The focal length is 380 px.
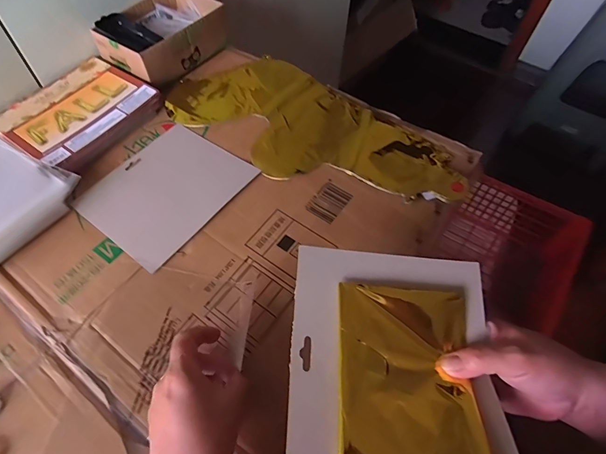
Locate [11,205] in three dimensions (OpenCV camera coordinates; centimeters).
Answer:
(-35.8, -2.6, 42.9)

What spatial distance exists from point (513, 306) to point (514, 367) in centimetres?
64.7

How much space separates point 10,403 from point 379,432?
0.34 meters

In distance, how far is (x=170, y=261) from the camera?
1.391ft

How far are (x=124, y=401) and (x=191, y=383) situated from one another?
0.11m

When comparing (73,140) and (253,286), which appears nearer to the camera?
(253,286)

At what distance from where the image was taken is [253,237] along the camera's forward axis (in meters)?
0.45

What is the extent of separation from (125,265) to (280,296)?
0.600ft

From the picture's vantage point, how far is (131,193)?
1.559 feet

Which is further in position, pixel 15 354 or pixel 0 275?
pixel 0 275

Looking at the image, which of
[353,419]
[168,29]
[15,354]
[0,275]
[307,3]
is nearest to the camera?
[353,419]

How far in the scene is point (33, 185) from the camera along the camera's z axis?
446 millimetres

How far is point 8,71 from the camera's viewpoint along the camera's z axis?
59.9 centimetres

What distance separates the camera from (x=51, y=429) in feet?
1.08

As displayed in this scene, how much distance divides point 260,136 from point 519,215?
67.9 cm

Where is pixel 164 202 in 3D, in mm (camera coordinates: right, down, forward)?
(-180, -32, 470)

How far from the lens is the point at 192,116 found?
1.834ft

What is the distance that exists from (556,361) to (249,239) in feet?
1.01

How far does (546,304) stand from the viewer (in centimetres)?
88.4

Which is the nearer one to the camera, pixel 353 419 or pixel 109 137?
pixel 353 419

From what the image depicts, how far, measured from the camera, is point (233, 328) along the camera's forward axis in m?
0.39

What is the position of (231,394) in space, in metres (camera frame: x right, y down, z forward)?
(-0.061, 0.140, 0.309)

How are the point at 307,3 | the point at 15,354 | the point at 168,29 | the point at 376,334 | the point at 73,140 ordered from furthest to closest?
the point at 307,3
the point at 168,29
the point at 73,140
the point at 15,354
the point at 376,334
